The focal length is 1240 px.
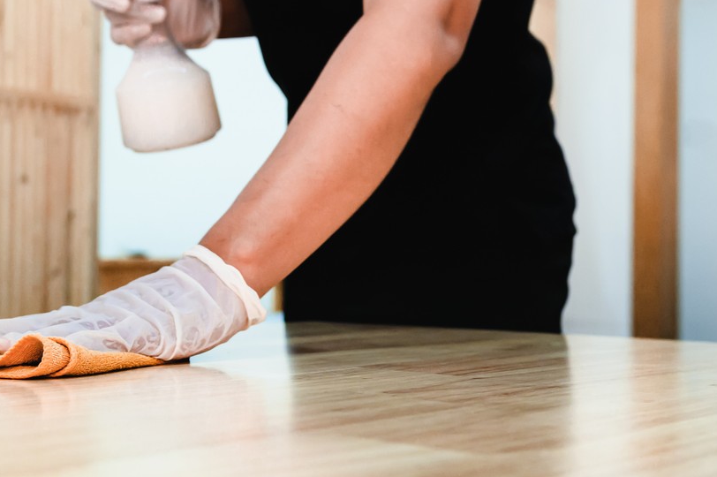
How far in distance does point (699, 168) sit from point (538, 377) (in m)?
6.78

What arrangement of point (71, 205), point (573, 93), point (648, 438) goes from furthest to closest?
point (573, 93) > point (71, 205) > point (648, 438)

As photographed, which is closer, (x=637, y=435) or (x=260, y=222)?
(x=637, y=435)

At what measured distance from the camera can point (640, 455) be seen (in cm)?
40

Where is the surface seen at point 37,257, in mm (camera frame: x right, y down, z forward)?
(-884, 52, 3371)

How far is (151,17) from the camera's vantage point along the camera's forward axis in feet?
3.37

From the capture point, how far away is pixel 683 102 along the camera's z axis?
7.21 metres

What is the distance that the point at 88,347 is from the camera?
640 mm

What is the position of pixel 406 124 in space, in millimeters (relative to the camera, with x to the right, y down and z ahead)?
(33, -80, 867)

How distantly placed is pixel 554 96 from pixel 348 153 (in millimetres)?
5116

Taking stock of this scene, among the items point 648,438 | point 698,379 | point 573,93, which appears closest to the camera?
point 648,438

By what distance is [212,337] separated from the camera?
711mm

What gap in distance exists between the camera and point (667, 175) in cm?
558

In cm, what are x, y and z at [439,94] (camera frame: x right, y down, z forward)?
(8, -14, 118)

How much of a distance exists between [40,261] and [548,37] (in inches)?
123

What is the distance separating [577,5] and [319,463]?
220 inches

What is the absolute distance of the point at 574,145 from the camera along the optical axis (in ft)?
18.9

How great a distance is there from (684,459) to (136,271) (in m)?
4.45

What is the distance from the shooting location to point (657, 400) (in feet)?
1.76

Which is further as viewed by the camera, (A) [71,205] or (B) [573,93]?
(B) [573,93]

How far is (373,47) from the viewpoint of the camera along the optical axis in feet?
2.83

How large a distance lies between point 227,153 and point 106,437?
6.97 metres
